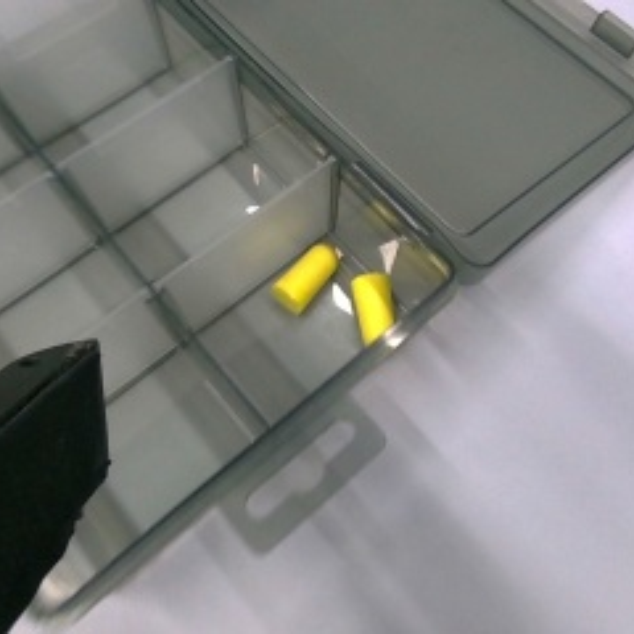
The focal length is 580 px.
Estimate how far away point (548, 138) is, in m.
0.21
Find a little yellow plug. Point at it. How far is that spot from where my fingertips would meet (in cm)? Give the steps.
Where the fingertips would meet: pixel (366, 350), depth ≈ 11.2 cm
Little yellow plug: pixel (299, 283), depth ≈ 18.2 cm
Ahead = object depth - fingertip depth = 18.2 - 11.2 = 7.0 cm
Right of the fingertips ≈ -1.6 cm
Down from the fingertips ≈ -1.7 cm
Total distance = sqrt(ahead^2 + right^2 + down^2) = sqrt(7.0^2 + (-1.6)^2 + (-1.7)^2) = 7.4 cm
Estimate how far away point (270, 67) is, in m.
0.22
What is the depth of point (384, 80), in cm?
22.1
